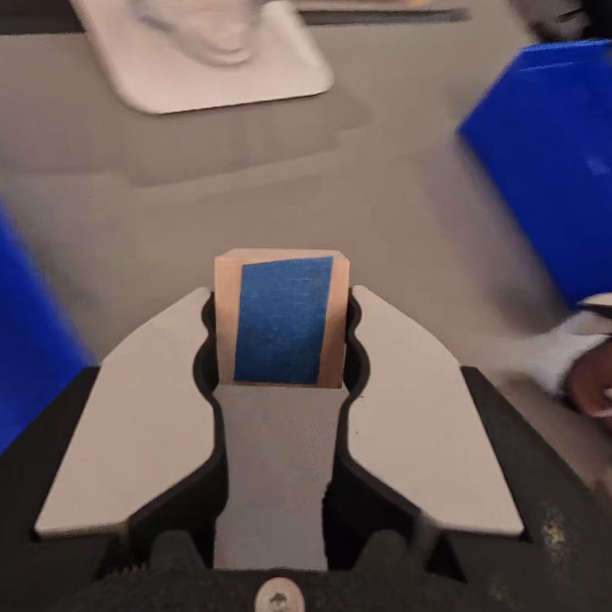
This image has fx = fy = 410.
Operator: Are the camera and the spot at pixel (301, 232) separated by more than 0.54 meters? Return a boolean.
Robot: False
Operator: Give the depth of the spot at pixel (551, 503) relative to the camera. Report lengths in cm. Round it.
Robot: Approximately 7 centimeters.
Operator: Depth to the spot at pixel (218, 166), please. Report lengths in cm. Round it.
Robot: Depth: 36 centimeters.
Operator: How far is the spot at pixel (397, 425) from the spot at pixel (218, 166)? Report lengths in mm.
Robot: Close to 331 millimeters.
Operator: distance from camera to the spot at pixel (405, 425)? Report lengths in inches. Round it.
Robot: The camera is 3 inches from the spot at pixel (405, 425).
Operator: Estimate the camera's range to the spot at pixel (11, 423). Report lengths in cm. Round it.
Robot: I'd say 23 centimeters.
